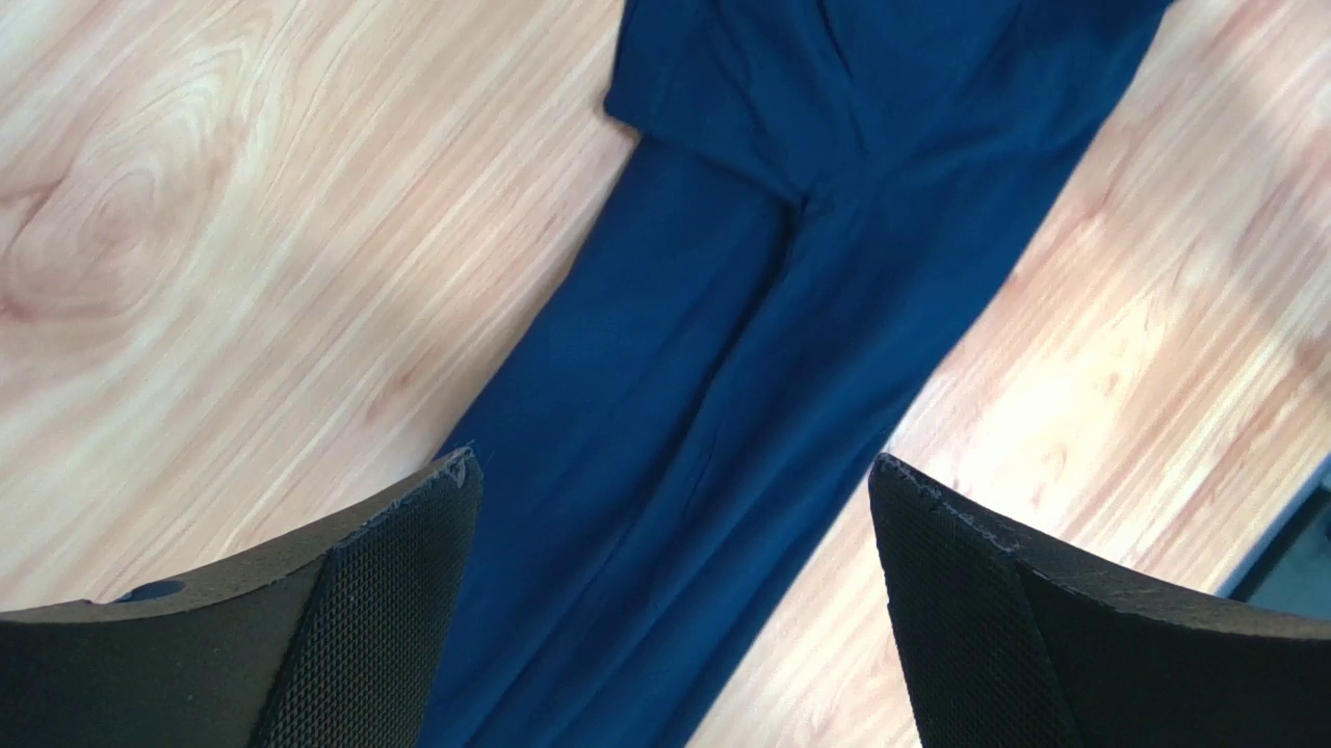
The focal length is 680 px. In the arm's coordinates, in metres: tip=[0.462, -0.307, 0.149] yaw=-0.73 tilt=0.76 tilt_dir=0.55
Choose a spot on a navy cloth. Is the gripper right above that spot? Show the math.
Navy cloth: at (866, 128)
Spot straight below the gripper: (590, 378)
Offset right in the image ≈ 0.113 m
Offset up in the image ≈ 0.103 m
Image right, in the arm's axes = (cos(yaw), sin(yaw)) = (cos(-0.73), sin(-0.73)) = (0.745, -0.667)
Image up, in the arm's axes = (-sin(yaw), cos(yaw)) = (0.667, 0.745)
Move = offset right · image right + offset up · image up = 0.113 · (0.745, -0.667) + 0.103 · (0.667, 0.745) = (0.153, 0.001) m
Goal = tip + move = (0.462, -0.307) + (0.153, 0.001) = (0.615, -0.306) m
Length of the move = √(0.153² + 0.001²) = 0.153 m
Lined up (within 0.02 m)? 0.153 ≥ 0.02, so no
